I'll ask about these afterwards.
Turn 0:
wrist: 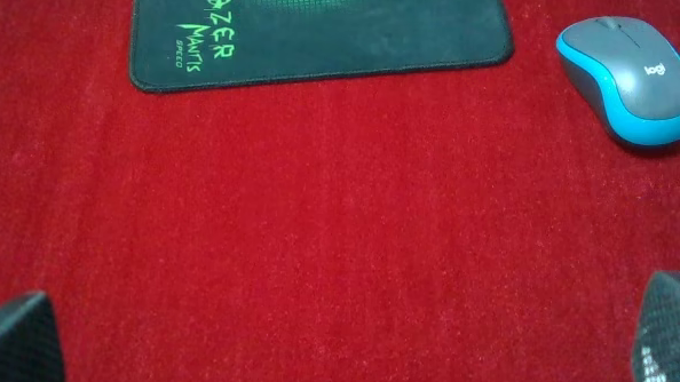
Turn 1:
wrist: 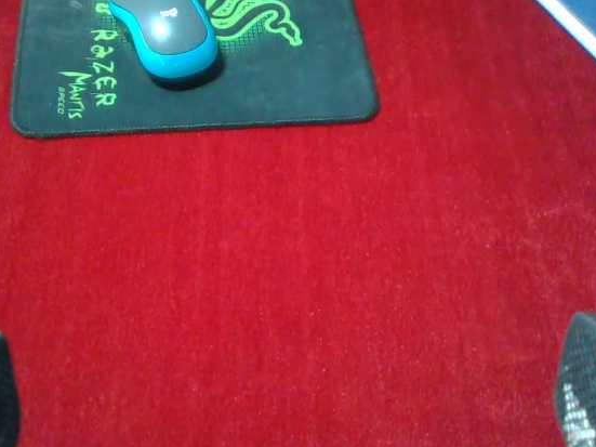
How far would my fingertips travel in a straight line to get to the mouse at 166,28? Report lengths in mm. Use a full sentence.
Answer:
From the end effector fingertips to the mouse at 166,28 it is 347 mm.
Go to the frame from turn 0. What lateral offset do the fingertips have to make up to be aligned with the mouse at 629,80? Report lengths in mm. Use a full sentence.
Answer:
The lateral offset of the mouse at 629,80 from the gripper fingertips is 166 mm right.
